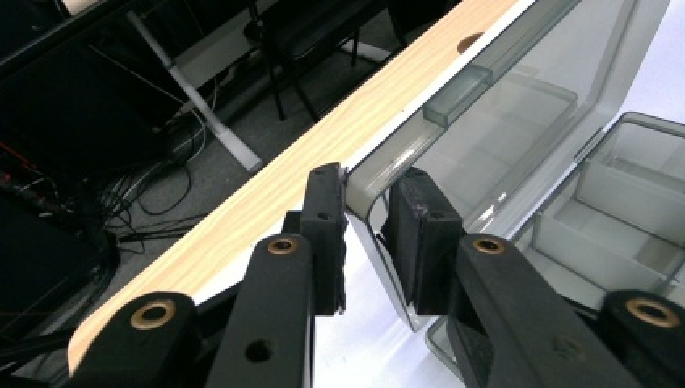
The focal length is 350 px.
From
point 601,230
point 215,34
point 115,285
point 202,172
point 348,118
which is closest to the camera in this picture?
point 601,230

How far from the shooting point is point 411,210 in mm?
88

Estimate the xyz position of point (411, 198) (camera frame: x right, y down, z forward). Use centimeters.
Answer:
(1.8, 0.1, 9.2)

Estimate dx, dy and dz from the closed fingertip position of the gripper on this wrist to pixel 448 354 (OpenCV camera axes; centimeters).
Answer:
(4.4, 8.0, 6.7)

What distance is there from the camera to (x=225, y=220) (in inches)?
14.83

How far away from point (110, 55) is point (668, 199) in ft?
5.475

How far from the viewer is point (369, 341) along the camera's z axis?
23.2cm

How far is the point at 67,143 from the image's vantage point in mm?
1381

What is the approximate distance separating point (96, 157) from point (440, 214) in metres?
1.744

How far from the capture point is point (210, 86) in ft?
5.266

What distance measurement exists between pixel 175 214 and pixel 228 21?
798mm

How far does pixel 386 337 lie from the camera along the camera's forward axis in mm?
230

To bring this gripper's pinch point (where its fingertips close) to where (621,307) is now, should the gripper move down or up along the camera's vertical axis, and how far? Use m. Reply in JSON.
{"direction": "down", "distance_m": 0.018}

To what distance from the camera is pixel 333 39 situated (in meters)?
1.055

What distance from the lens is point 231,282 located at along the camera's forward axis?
300mm

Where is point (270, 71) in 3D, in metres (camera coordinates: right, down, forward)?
(-0.246, -0.418, 1.200)

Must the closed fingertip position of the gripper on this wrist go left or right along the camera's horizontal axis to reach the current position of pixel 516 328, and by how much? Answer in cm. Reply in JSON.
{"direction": "right", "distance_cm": 1.7}

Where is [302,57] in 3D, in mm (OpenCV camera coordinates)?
(-117, -403, 1032)

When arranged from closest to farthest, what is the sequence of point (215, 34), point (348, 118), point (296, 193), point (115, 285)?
point (296, 193), point (348, 118), point (115, 285), point (215, 34)

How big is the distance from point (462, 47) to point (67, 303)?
4.806 feet

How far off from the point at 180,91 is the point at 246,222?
1431mm

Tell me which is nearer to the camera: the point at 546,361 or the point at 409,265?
the point at 546,361

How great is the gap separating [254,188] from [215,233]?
64mm

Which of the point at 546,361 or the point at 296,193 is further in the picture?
the point at 296,193

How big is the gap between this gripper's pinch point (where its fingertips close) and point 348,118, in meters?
0.314

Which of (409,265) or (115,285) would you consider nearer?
(409,265)

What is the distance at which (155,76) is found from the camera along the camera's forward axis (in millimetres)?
1482
